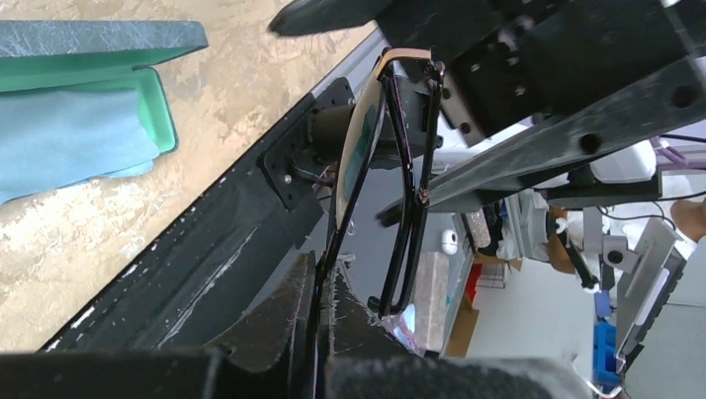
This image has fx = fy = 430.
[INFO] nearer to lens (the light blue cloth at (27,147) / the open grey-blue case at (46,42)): The open grey-blue case.
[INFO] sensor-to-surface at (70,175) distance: 10.5 inches.
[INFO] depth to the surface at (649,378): 91.4 inches.
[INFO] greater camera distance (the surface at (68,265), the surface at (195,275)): The surface at (195,275).
